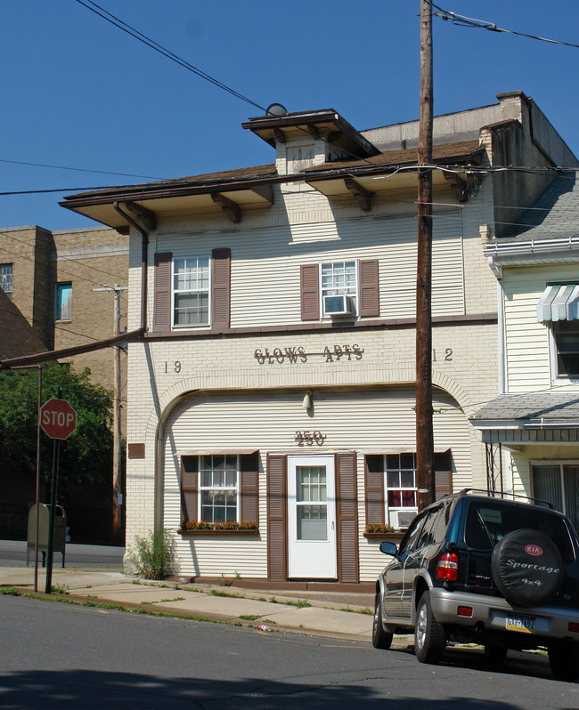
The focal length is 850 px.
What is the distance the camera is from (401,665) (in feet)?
27.9

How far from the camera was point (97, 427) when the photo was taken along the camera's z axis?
1223 inches

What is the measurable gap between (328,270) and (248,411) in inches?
133

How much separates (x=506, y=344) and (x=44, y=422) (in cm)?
831

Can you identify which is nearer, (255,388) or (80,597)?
(80,597)

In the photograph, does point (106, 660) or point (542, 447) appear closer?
point (106, 660)

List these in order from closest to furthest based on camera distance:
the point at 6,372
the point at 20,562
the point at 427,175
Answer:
1. the point at 427,175
2. the point at 20,562
3. the point at 6,372

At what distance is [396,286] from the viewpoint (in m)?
16.8

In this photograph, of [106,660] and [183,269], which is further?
[183,269]

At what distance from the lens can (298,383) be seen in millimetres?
17094

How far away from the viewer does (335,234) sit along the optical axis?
17.4m

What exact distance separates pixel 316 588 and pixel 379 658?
7531mm

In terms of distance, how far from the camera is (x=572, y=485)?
1477cm

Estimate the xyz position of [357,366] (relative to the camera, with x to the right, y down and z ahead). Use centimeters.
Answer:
(135, 22, 1675)

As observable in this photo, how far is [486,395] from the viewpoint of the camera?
1591 cm

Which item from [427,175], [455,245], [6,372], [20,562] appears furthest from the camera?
[6,372]

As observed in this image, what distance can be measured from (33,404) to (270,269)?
1468cm

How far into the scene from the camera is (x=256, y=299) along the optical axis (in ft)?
58.0

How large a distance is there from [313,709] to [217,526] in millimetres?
11307

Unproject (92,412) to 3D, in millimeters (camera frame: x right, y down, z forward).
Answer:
(-7366, 2145, 31625)

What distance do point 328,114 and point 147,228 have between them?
4622 mm

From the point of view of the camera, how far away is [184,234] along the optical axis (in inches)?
723

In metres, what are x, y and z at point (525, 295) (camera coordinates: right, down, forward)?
(4.36, -1.10, 15.67)
